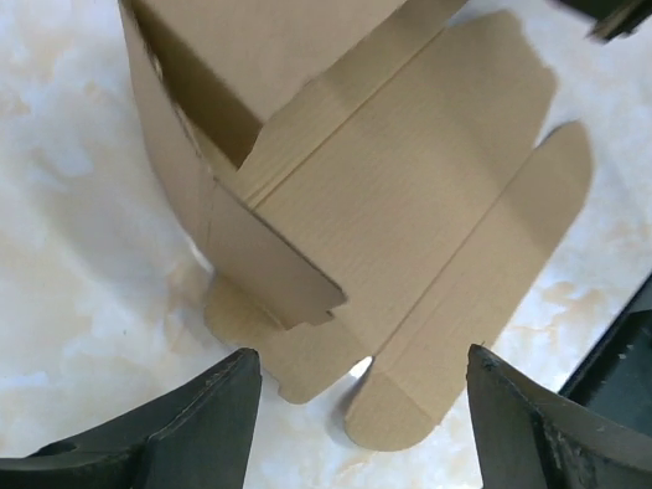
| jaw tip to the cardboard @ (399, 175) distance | 13.8 centimeters |
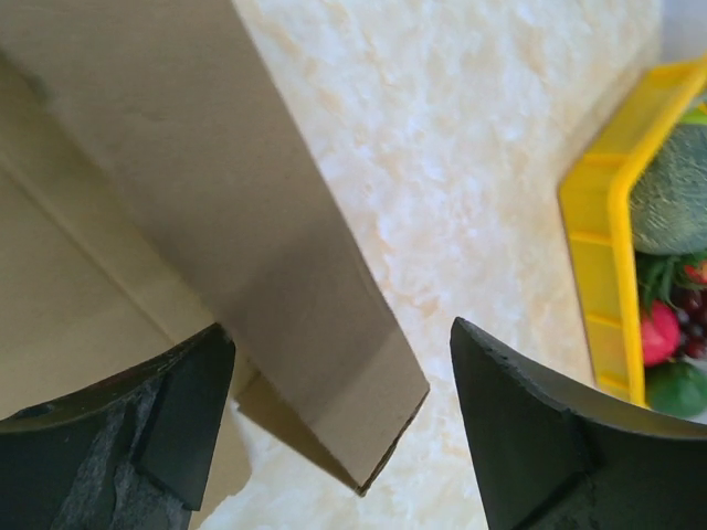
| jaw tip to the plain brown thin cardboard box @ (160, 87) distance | 9.1 centimeters |
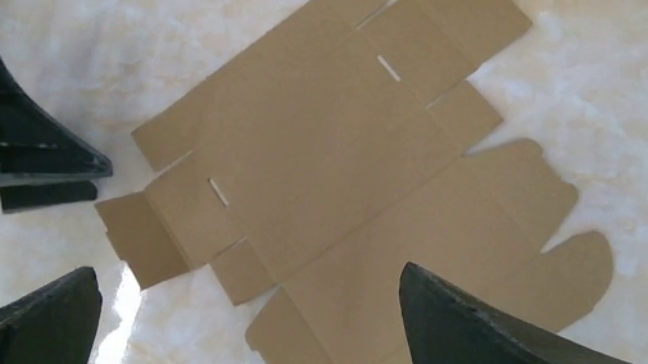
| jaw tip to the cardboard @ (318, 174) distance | 27.4 centimeters |
